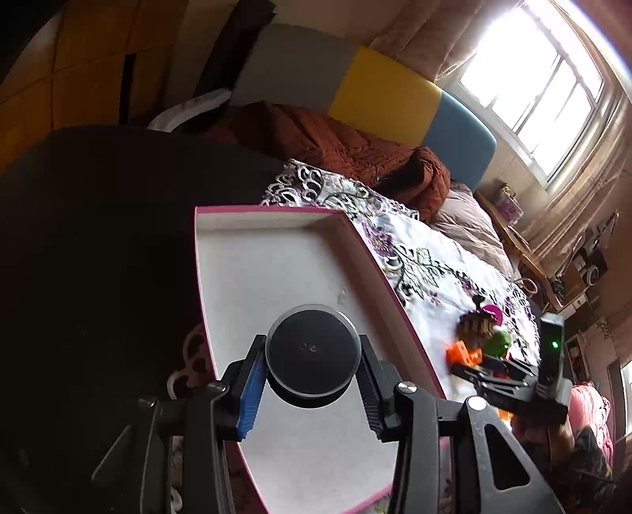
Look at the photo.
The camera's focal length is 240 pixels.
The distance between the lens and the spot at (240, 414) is 0.068 m.
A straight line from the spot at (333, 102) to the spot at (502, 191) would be 1.175 m long.
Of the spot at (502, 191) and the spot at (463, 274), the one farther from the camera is the spot at (502, 191).
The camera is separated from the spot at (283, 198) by 0.331 m.
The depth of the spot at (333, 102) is 0.712 m.
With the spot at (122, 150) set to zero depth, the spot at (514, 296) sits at 0.227 m.
